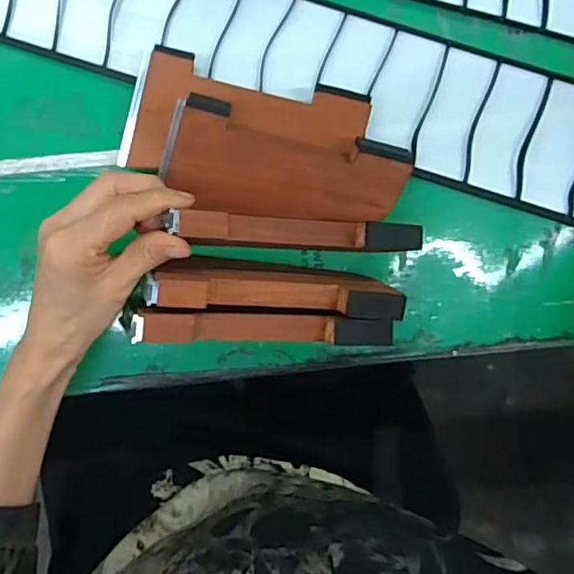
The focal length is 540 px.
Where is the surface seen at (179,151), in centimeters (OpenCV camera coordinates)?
(-6.8, -8.5, 32.2)

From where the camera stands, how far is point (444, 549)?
0.27m

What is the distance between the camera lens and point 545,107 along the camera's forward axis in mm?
387

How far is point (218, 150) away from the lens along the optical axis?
327mm

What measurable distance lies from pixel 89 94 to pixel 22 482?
24.4 centimetres

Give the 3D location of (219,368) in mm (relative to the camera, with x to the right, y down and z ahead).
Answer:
(-48, 52, 379)

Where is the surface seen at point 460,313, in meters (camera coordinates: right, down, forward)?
(0.115, 0.013, 0.402)

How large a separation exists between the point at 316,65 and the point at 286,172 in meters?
0.09

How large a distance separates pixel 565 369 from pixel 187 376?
3.240 feet

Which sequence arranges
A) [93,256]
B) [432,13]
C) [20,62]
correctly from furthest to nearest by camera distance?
[432,13], [20,62], [93,256]

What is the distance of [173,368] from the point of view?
0.37 metres

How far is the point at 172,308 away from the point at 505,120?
26.5 centimetres

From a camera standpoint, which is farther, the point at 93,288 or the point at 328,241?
the point at 328,241

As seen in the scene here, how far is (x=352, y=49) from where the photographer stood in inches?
14.45

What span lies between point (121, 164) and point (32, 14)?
0.13m

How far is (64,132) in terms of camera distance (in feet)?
1.15

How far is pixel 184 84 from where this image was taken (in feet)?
1.11

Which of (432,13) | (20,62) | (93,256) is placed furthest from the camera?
(432,13)

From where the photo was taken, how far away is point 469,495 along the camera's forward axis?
3.786 feet

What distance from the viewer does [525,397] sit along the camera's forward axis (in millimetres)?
1175

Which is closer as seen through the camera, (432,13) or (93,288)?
(93,288)

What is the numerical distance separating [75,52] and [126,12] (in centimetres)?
4.6

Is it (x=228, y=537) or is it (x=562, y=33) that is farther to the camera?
(x=562, y=33)
